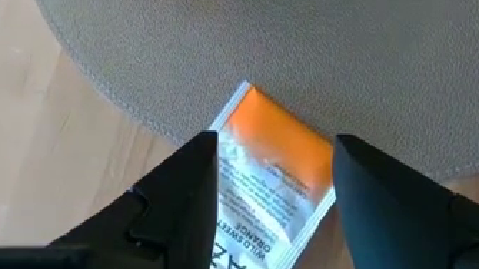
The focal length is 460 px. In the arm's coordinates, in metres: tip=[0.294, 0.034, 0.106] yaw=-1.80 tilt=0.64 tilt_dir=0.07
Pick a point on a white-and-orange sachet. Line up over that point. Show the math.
White-and-orange sachet: at (265, 191)
Spot straight below the gripper: (314, 177)
Offset right in the image ≈ -0.022 m
Offset up in the image ≈ -0.005 m
Image right, in the arm's axes = (cos(yaw), sin(yaw)) = (cos(-1.80), sin(-1.80)) = (-0.227, -0.974)
Image up, in the arm's axes = (-sin(yaw), cos(yaw)) = (0.974, -0.227)
Move = offset right · image right + offset up · image up = -0.022 · (-0.227, -0.974) + (-0.005) · (0.974, -0.227) = (0.000, 0.023) m
Target = tip + move = (0.294, 0.034) + (0.000, 0.023) = (0.294, 0.057) m
Distance to move = √(0.000² + 0.023²) = 0.023 m
Lined up before moving (within 0.02 m)? 0.023 ≥ 0.02, so no
